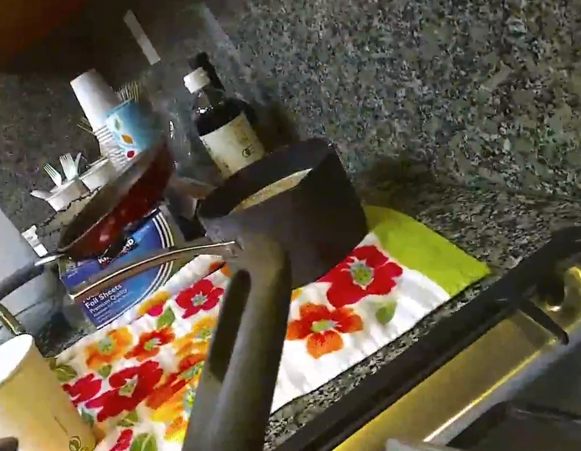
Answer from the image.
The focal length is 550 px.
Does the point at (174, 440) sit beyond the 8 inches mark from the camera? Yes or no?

Yes.

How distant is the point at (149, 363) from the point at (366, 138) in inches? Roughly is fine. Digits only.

14

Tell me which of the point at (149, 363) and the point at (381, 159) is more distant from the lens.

point at (381, 159)

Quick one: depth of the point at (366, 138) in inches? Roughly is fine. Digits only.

25

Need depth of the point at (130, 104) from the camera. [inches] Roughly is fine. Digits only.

37

